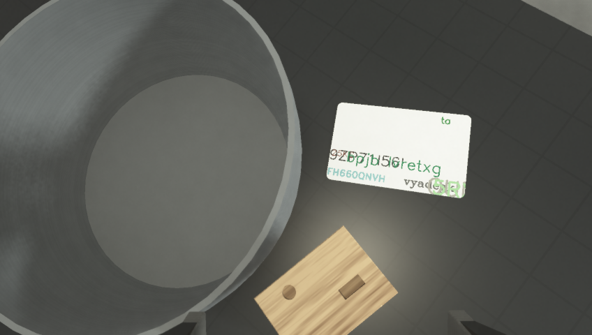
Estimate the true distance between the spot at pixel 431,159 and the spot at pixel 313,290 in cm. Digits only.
11

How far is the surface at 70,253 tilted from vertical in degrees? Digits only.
16

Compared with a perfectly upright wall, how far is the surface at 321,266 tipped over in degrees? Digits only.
90

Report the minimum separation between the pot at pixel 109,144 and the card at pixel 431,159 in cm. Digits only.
2

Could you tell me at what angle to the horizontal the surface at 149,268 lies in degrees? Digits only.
0

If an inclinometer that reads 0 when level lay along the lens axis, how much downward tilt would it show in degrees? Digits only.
74

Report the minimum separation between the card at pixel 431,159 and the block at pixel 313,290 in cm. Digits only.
3

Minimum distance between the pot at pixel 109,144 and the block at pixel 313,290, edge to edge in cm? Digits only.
1

